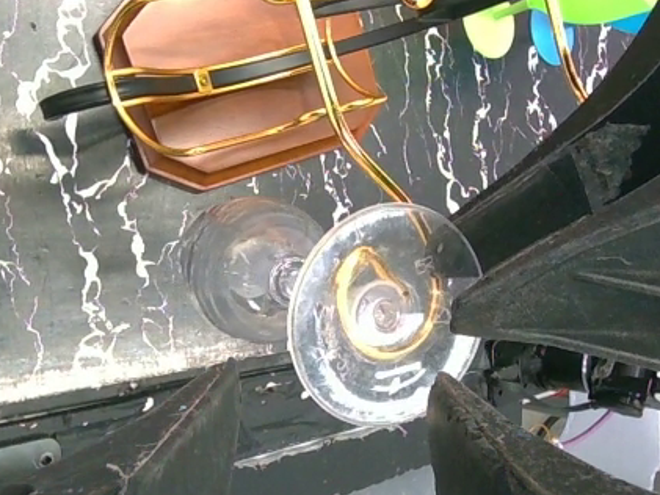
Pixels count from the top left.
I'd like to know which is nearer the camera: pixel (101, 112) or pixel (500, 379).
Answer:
When pixel (101, 112) and pixel (500, 379) are compared by distance to the camera, the closer is pixel (101, 112).
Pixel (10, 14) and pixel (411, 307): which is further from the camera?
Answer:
Of pixel (10, 14) and pixel (411, 307), the camera is farther from pixel (10, 14).
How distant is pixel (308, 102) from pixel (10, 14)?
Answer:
Measured in 3D, the distance from pixel (10, 14) to pixel (308, 102) is 8.1 inches.
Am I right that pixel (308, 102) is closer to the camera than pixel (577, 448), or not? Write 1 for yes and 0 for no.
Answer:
1
